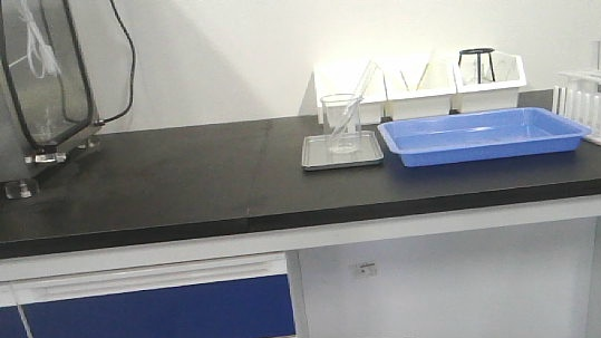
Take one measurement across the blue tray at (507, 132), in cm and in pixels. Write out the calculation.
Real size: about 32.9 cm
Edge pixels: (387, 145), (582, 125)
Apparent size = sqrt((582 - 387)^2 + (145 - 125)^2) = 196 px
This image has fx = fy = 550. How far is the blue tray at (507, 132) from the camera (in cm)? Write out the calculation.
Distance = focal length * real size / apparent size = 550 * 32.9 / 196 = 92.3 cm
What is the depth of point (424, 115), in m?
1.255
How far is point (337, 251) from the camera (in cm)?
119.3
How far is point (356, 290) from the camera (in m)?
1.231
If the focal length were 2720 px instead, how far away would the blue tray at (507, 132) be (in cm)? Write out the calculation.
Distance = focal length * real size / apparent size = 2720 * 32.9 / 196 = 456.6 cm
